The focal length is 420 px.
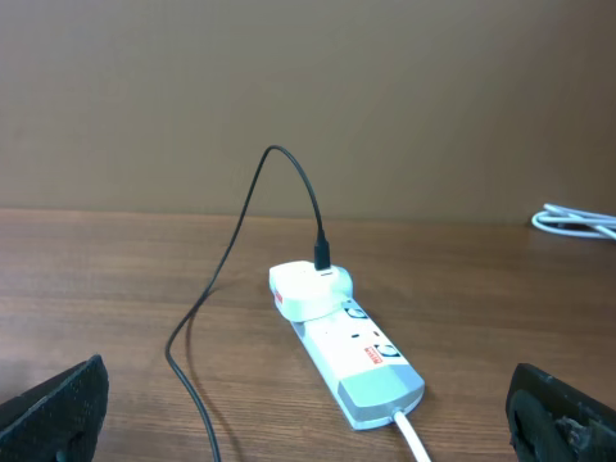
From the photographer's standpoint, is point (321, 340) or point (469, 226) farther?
point (469, 226)

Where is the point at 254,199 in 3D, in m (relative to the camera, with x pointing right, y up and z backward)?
(-0.081, 0.048, -0.640)

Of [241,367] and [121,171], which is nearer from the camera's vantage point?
[241,367]

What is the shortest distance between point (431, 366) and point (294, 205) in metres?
0.345

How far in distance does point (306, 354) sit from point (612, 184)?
0.529 m

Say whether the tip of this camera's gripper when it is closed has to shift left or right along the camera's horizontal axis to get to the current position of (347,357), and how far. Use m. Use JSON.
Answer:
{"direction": "right", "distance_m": 0.032}

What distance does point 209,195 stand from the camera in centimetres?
64.0

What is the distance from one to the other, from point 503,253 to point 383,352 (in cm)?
29.8

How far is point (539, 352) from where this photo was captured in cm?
37.8

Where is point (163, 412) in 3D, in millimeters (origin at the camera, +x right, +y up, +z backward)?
(-108, -136, -311)

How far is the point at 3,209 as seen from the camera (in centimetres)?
65.4

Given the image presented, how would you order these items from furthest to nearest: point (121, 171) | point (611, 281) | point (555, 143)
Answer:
1. point (121, 171)
2. point (555, 143)
3. point (611, 281)

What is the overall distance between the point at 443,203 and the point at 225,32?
39.0 cm

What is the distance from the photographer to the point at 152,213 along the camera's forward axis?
2.152 ft

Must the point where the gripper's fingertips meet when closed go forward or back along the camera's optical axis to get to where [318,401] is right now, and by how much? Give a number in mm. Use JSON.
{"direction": "forward", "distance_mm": 229}

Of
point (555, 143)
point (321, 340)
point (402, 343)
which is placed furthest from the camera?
point (555, 143)

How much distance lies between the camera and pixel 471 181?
61.0 centimetres

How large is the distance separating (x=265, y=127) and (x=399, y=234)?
0.804ft

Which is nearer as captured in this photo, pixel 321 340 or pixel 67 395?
pixel 67 395

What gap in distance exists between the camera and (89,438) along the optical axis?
0.289ft

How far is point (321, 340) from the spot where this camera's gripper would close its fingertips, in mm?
263

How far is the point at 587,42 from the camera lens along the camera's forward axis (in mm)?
521

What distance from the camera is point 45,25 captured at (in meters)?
0.545

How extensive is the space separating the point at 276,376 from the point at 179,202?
0.386m

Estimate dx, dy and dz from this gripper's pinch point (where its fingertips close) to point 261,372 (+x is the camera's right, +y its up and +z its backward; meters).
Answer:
(-0.039, -0.085, -0.256)

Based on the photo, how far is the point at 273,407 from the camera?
318 mm

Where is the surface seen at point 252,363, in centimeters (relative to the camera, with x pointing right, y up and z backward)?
(-4.8, -11.5, -36.0)
